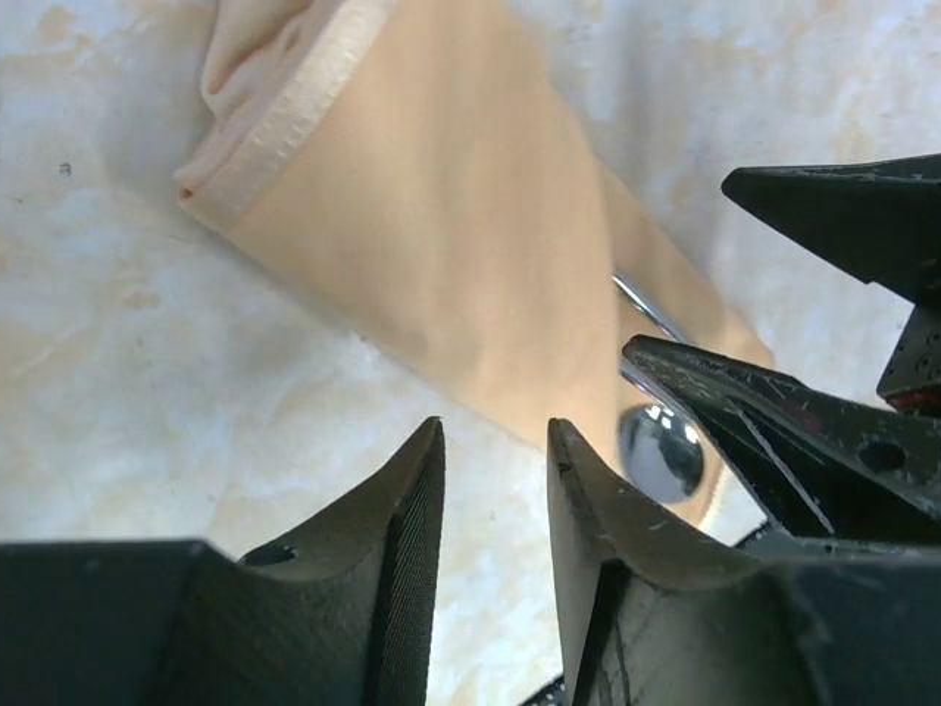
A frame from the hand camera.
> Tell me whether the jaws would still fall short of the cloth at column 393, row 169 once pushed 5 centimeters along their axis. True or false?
False.
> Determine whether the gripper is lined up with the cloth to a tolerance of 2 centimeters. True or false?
False.
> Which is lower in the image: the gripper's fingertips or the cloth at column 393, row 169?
The gripper's fingertips.
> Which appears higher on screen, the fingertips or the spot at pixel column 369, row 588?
The fingertips.
